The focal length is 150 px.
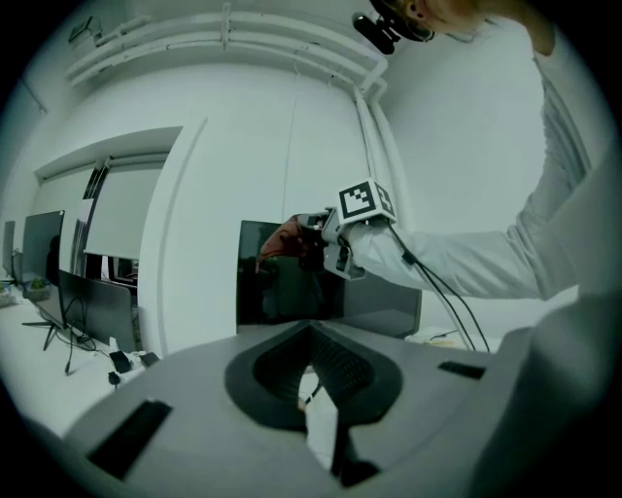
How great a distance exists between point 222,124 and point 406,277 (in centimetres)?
98.5

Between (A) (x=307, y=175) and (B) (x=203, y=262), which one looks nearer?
(B) (x=203, y=262)

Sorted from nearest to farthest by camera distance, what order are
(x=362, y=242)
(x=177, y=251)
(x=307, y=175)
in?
(x=362, y=242), (x=177, y=251), (x=307, y=175)

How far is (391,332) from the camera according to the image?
427mm

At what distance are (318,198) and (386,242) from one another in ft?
1.748

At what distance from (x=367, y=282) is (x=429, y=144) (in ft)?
4.097

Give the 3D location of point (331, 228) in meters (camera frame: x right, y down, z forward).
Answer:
(0.036, -0.035, 0.241)

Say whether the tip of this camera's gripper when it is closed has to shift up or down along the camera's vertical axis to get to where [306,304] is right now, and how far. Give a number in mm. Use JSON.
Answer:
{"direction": "down", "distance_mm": 83}

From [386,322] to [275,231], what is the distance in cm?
44.5

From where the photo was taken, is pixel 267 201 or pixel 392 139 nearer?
pixel 267 201

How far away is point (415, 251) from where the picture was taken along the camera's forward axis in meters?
0.178

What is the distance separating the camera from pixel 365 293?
1.323 ft

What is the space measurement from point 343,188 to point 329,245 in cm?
10.2

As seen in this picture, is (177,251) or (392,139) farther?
(392,139)

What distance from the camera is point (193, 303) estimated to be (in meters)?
0.440

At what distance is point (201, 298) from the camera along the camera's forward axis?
0.454 m

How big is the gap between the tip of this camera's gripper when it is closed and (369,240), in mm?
156

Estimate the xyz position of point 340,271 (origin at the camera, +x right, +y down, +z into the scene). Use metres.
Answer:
(0.052, 0.039, 0.247)

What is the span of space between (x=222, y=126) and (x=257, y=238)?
733 mm

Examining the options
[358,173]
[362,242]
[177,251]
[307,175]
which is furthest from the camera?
[358,173]

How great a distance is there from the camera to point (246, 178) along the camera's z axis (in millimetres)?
573

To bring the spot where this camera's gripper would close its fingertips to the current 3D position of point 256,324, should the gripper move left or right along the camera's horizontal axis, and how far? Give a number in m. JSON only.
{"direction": "left", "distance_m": 0.132}

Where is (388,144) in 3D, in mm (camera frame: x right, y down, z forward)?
(589, -792, 892)

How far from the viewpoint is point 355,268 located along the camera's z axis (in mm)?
256

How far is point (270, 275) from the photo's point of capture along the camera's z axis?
1.068 ft

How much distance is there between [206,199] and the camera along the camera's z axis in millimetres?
506

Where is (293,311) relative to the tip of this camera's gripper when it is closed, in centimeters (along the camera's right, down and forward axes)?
(-4.9, 9.6, 22.3)
